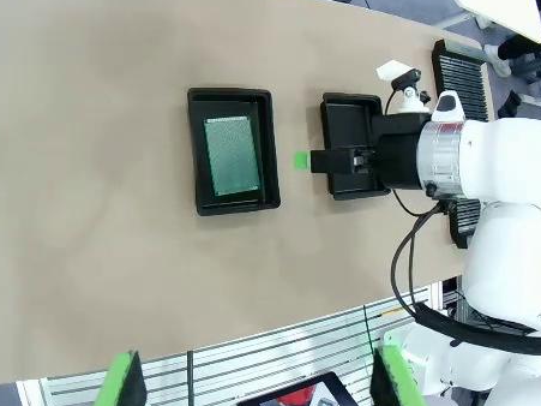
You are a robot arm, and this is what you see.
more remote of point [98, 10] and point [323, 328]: point [323, 328]
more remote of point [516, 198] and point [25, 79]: point [25, 79]
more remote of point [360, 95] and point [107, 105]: point [360, 95]
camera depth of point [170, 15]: 627 millimeters
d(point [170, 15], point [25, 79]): 246 millimeters
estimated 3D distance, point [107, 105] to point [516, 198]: 535 millimeters
